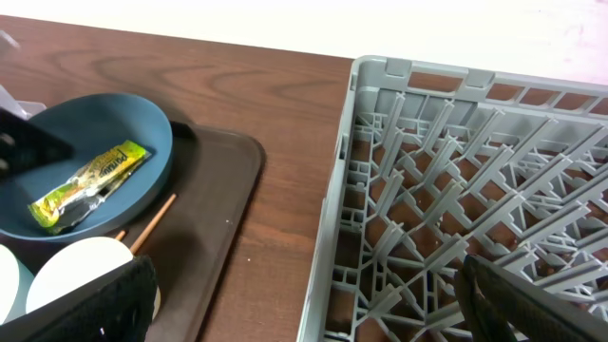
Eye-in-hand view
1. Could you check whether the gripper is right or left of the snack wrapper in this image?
right
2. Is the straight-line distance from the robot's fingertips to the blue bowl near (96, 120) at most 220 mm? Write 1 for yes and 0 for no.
0
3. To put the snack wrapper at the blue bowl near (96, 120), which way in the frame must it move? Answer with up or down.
up
